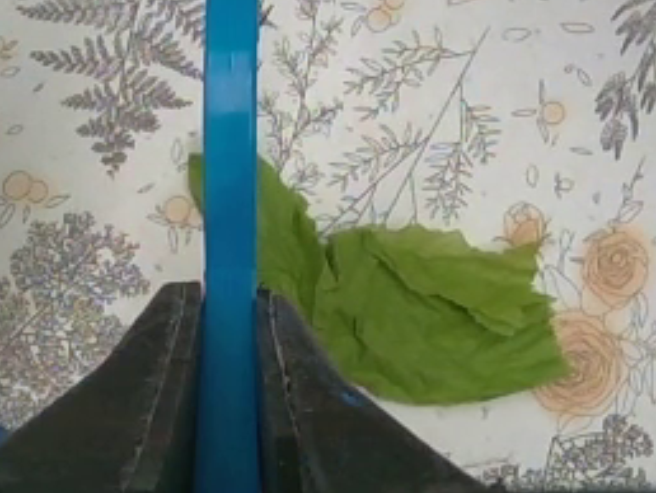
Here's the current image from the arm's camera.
Depth reading at the surface at (146, 445)? Use a full sentence.
=> The camera depth at the surface at (146, 445) is 87 mm.
Find the distance between the surface at (525, 128) and the camera. Use a full sentence.
=> The distance between the lens and the surface at (525, 128) is 393 mm.
What's the distance to the surface at (115, 52) from the camera position? Use a full sentence.
=> The camera sees the surface at (115, 52) at a depth of 366 mm.
